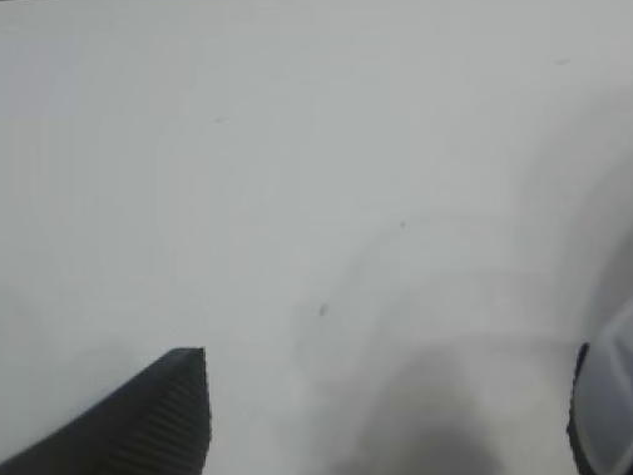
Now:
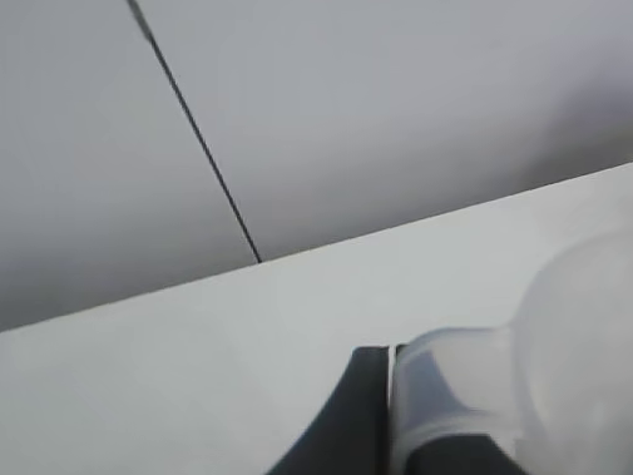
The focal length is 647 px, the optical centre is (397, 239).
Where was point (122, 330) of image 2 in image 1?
out of view
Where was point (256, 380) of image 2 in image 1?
[311, 58]
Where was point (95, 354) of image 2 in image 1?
[89, 15]
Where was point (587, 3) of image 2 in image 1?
out of view
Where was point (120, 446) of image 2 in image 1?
[105, 100]
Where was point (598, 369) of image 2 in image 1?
out of view
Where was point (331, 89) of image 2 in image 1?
out of view
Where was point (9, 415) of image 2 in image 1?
out of view
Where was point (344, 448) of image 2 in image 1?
on the gripper
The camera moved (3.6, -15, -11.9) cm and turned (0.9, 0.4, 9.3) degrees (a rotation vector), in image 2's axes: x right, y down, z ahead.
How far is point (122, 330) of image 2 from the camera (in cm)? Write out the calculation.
In image 1: out of view, so can't triangulate
Estimated depth ≈ 43.8 cm
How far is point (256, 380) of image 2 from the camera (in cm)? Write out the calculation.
In image 1: (311, 58)
Lens distortion: small
Without the rotation = (311, 58) rotated by (-0.9, -0.4, -9.3) degrees = (280, 85)
Shift in y = 85 - 380 = -295 px
Pixels from centre = 85 - 239 = -154 px
Depth = (focal length * move down - pixels from centre * move ahead) / shift = (647 * (-15) - (-154) * (-11.9)) / (-295) = (-9705 - 1832.6) / (-295) = -11537.6 / (-295) = 39.1 cm
